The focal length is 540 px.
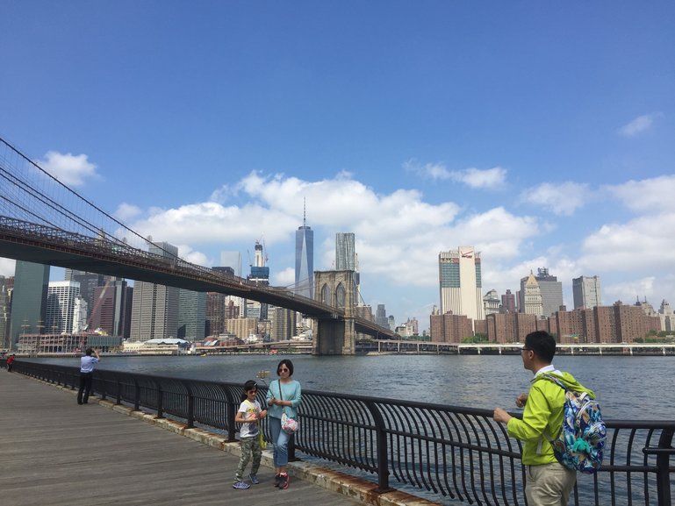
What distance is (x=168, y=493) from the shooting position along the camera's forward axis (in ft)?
22.0

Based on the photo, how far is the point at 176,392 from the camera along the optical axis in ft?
40.6

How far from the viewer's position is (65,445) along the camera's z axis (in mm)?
10250

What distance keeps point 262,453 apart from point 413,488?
16.8 ft

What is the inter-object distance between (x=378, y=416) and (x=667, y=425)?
129 inches

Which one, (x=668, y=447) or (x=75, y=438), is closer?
(x=668, y=447)

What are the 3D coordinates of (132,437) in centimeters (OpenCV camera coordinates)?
(-419, 377, 1103)

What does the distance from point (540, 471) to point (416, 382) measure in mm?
49750

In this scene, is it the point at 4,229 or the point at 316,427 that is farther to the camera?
the point at 4,229

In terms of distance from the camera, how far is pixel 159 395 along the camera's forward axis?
1305cm

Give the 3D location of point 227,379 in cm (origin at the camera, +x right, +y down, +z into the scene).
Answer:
(-1166, 1344, 5728)

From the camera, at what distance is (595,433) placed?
11.4 feet

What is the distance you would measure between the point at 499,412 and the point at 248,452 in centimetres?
433

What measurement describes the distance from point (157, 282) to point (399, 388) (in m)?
43.5

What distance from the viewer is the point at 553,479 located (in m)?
3.63

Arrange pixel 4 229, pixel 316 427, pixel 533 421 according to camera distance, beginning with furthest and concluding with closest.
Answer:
pixel 4 229 → pixel 316 427 → pixel 533 421

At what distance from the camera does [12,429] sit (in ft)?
40.8

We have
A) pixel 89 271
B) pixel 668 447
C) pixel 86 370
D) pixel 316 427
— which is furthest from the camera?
pixel 89 271

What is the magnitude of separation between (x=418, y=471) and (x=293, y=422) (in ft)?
29.2

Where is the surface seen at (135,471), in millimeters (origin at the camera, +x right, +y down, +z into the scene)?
(-2987, 3234, 7973)

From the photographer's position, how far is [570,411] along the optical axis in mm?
3520

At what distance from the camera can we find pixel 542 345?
3.88m
